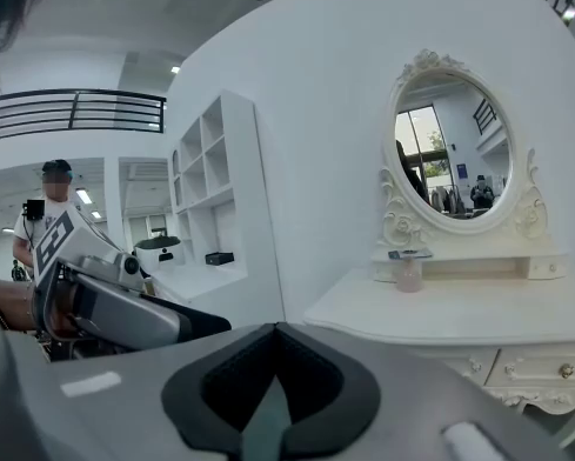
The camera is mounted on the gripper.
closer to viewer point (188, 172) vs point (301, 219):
point (301, 219)
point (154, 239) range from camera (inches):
66.6
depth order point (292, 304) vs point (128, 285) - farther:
point (292, 304)
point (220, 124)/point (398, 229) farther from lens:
point (220, 124)
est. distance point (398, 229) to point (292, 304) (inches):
30.8
